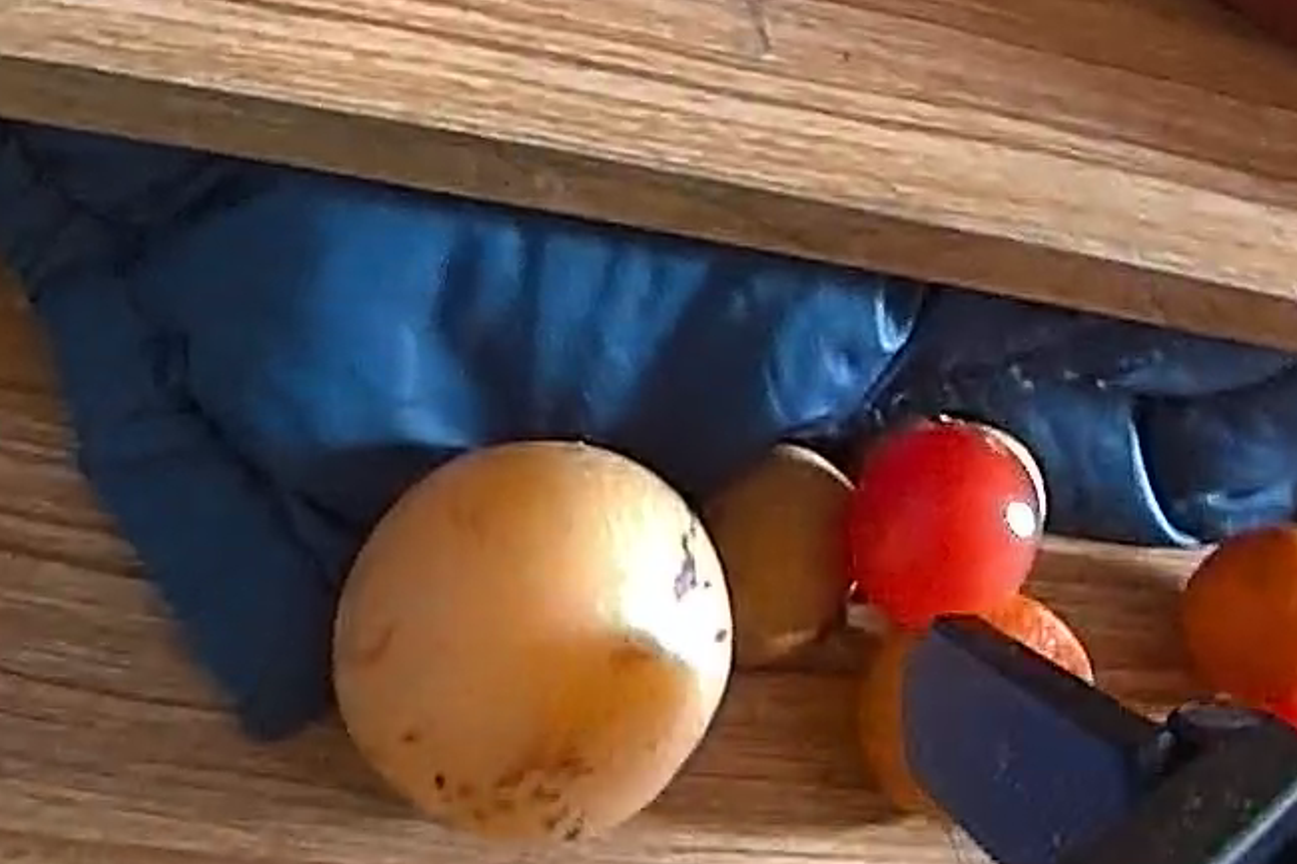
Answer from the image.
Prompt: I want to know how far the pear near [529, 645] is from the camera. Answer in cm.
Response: approximately 15.4 cm

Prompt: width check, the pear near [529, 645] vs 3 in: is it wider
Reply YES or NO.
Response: NO

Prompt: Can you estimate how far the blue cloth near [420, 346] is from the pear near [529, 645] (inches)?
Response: approximately 1.5 in

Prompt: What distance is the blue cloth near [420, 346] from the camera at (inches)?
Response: approximately 6.8 in

